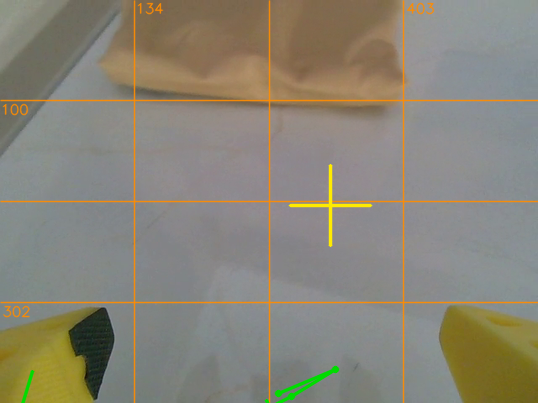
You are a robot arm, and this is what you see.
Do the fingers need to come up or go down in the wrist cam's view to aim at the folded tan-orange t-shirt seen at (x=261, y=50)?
Nudge it up.
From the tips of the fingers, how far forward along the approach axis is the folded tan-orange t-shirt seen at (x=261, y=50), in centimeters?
About 17.3 centimeters along the axis.
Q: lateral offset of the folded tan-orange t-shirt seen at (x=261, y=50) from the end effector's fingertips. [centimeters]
0.8 centimeters to the left to line up with the folded tan-orange t-shirt seen at (x=261, y=50).
